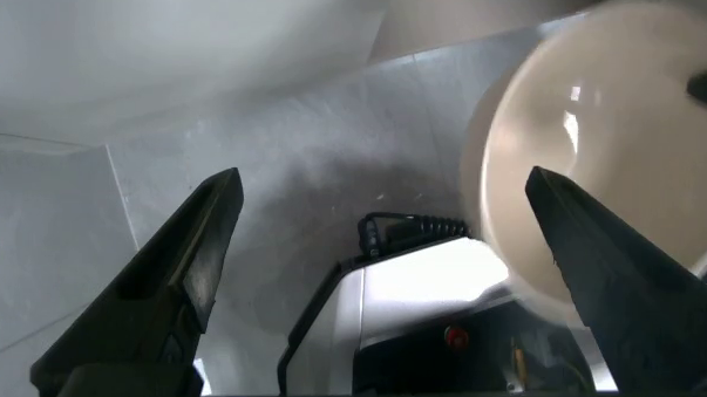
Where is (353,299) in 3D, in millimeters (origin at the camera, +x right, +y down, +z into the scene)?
(0, 117, 441)

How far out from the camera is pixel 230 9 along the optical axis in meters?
0.276

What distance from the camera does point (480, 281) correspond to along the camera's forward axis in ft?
1.509

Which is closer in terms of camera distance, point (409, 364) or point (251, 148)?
point (409, 364)

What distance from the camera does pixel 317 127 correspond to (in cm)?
65.4

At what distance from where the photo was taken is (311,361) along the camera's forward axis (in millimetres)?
459

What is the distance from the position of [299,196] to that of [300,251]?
98mm

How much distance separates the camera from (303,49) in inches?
15.57

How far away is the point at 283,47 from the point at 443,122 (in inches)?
15.14

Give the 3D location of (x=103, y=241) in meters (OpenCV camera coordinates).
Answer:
(-0.371, 0.065, 0.568)

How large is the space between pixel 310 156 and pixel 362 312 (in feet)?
1.012

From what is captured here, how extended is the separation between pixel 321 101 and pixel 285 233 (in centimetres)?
23.7

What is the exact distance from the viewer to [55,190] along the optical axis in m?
0.499

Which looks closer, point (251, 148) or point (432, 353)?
point (432, 353)

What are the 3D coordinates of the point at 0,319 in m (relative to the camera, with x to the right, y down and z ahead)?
(-0.348, 0.119, 0.377)

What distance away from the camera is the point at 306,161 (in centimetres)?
65.8

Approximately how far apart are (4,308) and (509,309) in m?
0.555

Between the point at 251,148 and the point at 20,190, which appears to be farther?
the point at 251,148

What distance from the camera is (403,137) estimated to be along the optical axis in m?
0.677

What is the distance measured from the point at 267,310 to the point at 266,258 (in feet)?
0.325

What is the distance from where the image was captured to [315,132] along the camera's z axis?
0.655m
